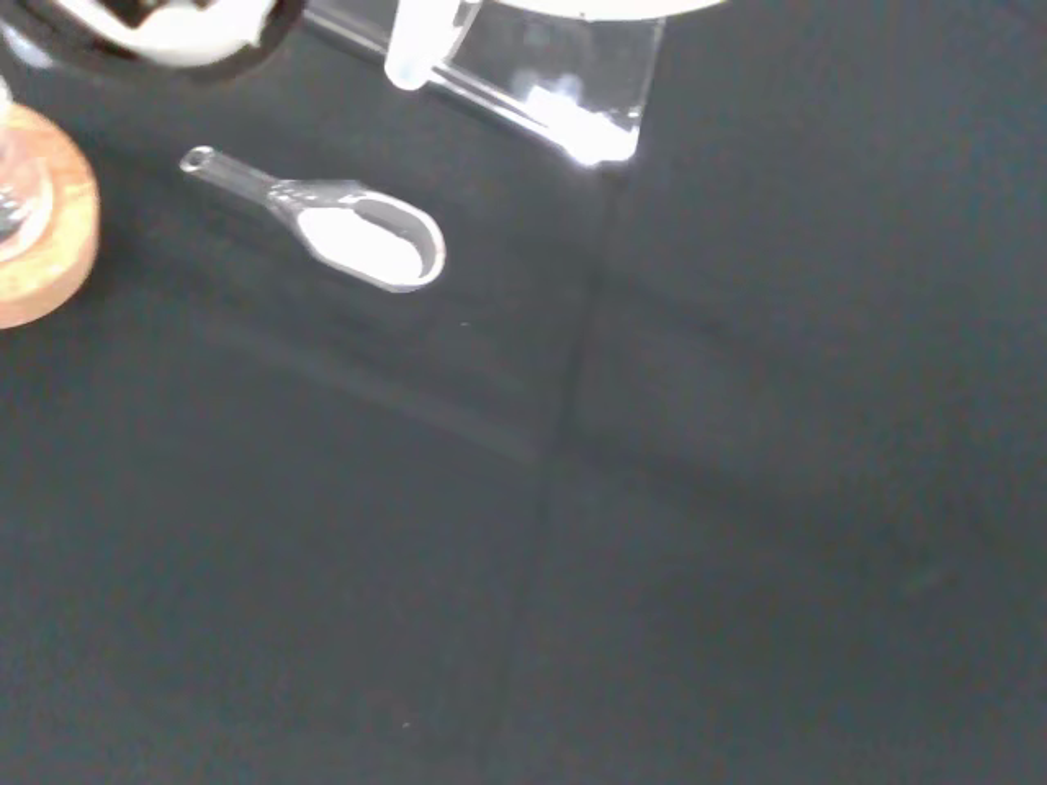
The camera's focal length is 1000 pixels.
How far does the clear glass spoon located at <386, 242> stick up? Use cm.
Approx. 2.3 cm

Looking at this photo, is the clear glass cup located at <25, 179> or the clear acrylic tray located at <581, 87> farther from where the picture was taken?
The clear acrylic tray

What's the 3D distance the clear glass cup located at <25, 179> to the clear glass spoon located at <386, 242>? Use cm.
Approx. 13.5 cm

